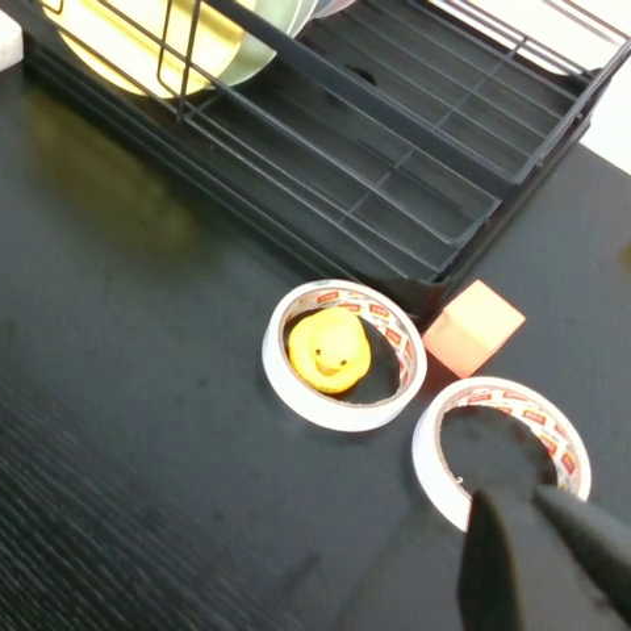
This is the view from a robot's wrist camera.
I want the one farther from the camera, the tape roll at (320,408) or the plate at (92,20). The plate
Ignore everything else; how wide is the tape roll at (320,408)? 91 millimetres
I'd like the distance from the camera to the rack. 406 millimetres
